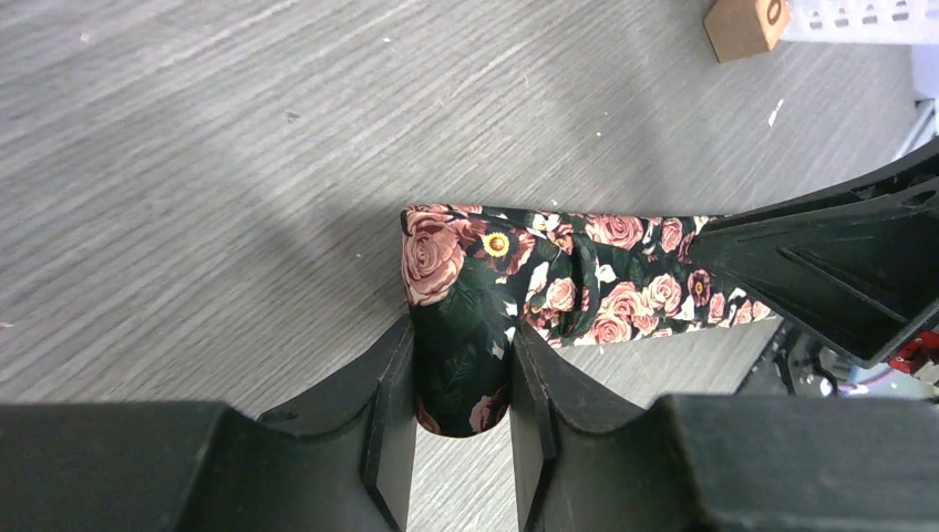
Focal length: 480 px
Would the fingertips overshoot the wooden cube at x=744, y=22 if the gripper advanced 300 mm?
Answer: Yes.
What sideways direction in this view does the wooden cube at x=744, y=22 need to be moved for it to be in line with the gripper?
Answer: Left.
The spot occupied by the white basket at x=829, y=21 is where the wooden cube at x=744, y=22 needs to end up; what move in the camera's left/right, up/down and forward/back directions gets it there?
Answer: 56 mm right, 7 mm up, 12 mm forward.
